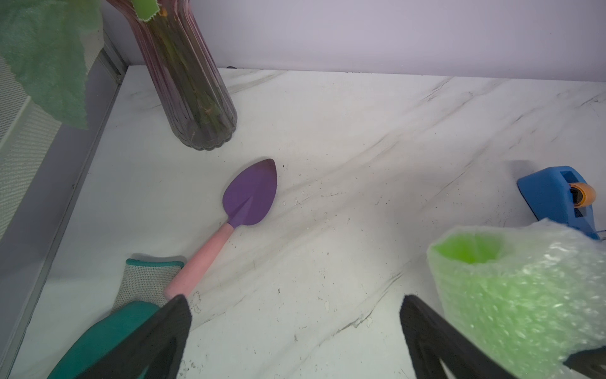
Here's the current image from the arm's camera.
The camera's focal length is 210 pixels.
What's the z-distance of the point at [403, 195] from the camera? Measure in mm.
350 mm

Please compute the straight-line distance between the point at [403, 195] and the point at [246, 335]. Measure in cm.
30 cm

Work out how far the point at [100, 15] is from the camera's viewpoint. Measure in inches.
5 in

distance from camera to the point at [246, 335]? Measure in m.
0.25 m

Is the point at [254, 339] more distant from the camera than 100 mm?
yes

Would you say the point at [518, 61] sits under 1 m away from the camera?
yes

